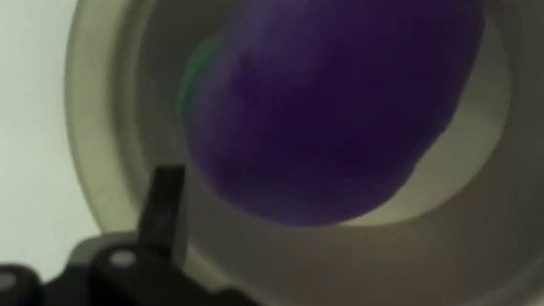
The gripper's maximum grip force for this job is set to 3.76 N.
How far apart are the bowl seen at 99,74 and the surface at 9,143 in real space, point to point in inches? ~2.8 inches
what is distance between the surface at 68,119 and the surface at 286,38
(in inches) ~2.8 inches
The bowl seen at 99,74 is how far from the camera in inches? ~7.1 inches
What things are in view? Purple object with a green part, round container, black gripper, white surface
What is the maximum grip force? The maximum grip force is 3.76 N.
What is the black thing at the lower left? A robot gripper finger
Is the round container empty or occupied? Occupied
